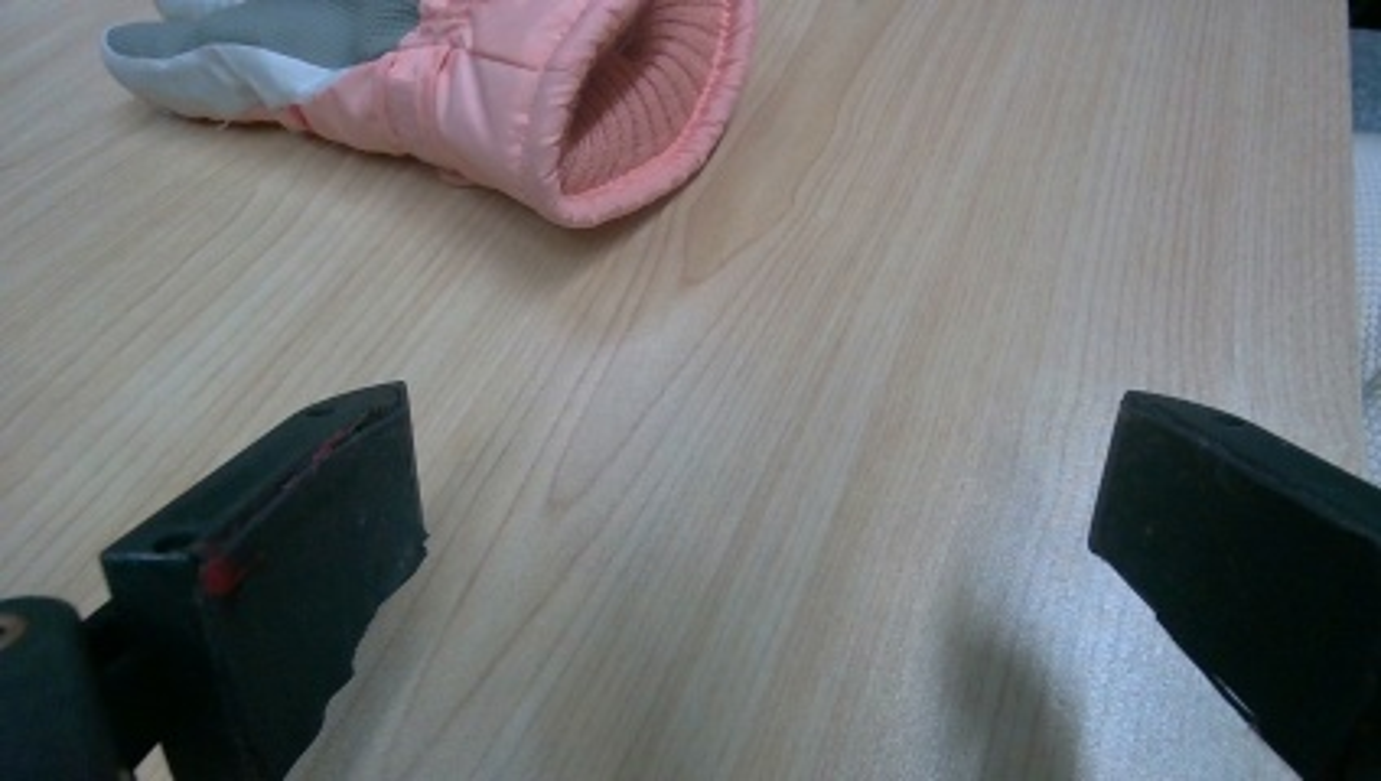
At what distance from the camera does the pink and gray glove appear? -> 6.7 inches.
